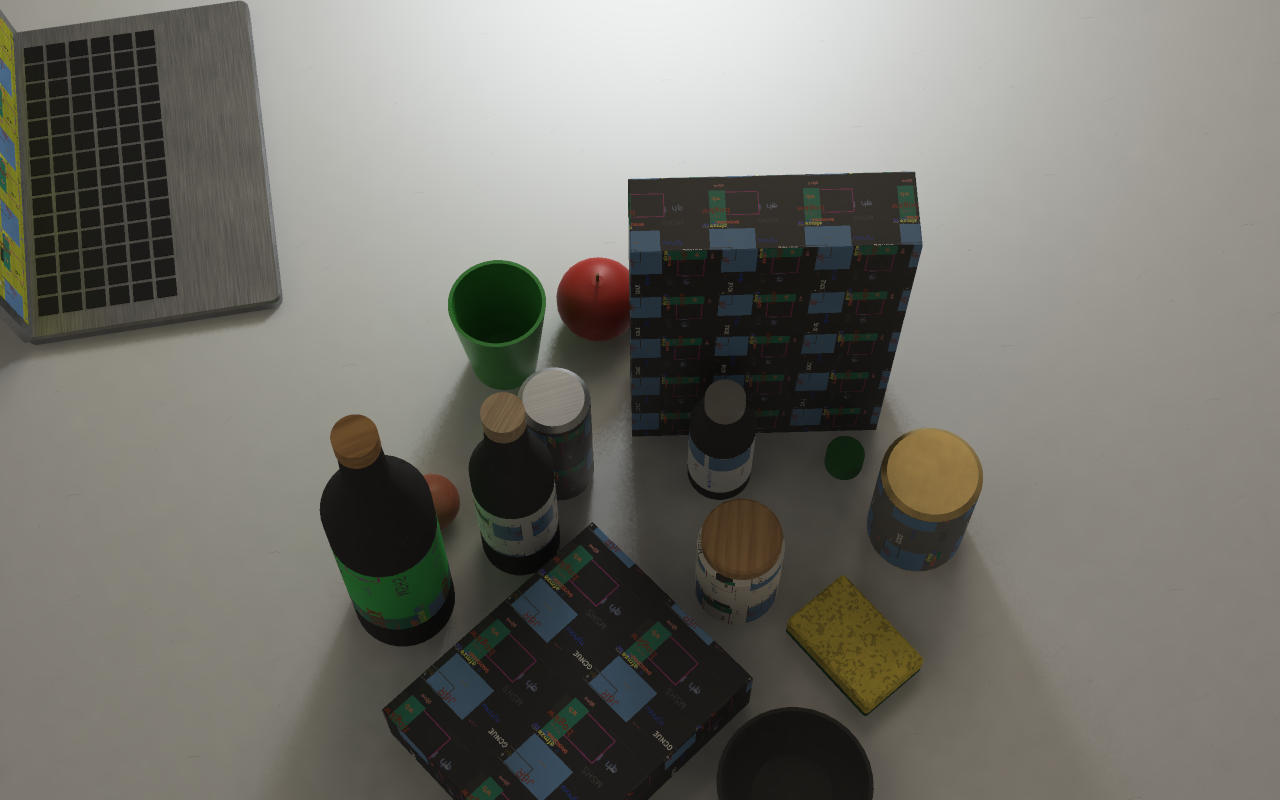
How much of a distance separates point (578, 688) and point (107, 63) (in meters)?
0.703

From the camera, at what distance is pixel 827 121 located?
1717 millimetres

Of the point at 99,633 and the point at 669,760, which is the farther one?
the point at 99,633

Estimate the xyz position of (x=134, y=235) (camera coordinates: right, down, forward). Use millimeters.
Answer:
(-414, -135, 1655)

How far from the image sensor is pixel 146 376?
1615 mm

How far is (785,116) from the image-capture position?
1.720 m

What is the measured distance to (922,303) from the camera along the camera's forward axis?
164.3cm

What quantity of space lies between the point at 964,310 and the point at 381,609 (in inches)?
21.13

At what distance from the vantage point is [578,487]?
1553mm

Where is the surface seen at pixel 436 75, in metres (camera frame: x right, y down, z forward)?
(-0.175, -0.279, 1.738)

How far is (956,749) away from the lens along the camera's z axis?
58.46 inches

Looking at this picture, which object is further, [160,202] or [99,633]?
[160,202]

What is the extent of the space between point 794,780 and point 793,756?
0.018 metres

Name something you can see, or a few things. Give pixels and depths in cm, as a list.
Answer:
- bottle [721, 441]: 147.9 cm
- box [769, 295]: 138.5 cm

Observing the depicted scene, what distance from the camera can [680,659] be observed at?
145.0cm

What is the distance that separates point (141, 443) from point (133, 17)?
1.314 feet

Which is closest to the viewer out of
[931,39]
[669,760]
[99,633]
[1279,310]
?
[669,760]

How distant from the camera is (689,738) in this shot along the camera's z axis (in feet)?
4.678
